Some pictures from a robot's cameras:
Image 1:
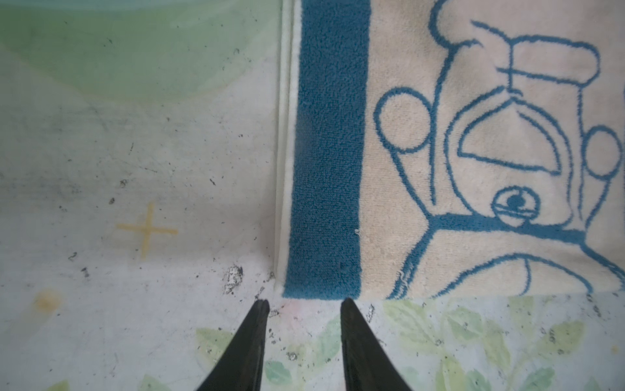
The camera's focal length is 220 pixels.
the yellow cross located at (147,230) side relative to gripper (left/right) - left
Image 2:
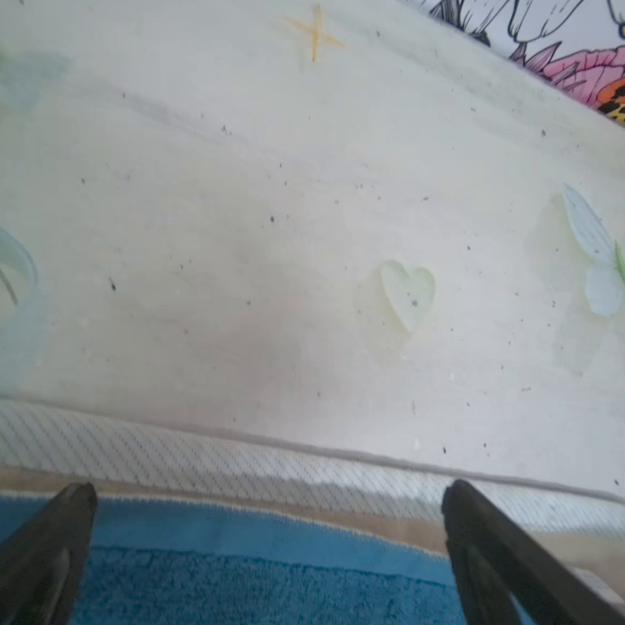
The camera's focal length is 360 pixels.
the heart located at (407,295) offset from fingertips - right: 7.1 centimeters, up: 0.8 centimeters and forward: 10.1 centimeters
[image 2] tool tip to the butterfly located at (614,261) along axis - 16.8 centimeters
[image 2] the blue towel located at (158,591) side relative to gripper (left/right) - left
